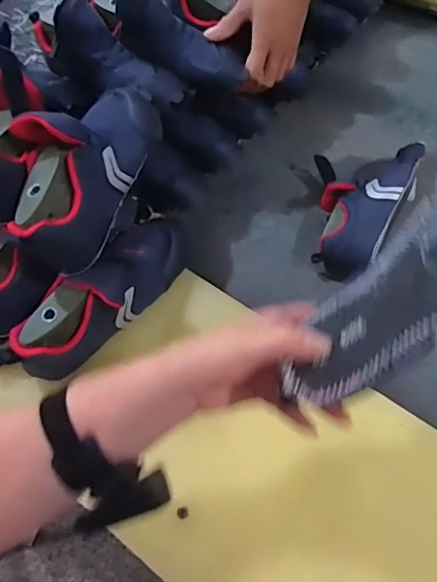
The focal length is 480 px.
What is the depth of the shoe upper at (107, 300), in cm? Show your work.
Edge pixels: (21, 365), (177, 226)
Actual size: about 23.5 cm
Size in the image = sqrt((177 - 21)^2 + (365 - 226)^2) = 209 px
Distance from the camera = focal length * actual size / size in the image = 480 * 23.5 / 209 = 54.0 cm
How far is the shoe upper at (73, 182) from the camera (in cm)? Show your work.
Edge pixels: (93, 104), (93, 263)
Actual size: about 16.6 cm
Size in the image = 263 - 104 = 159 px
Distance from the camera = focal length * actual size / size in the image = 480 * 16.6 / 159 = 50.1 cm
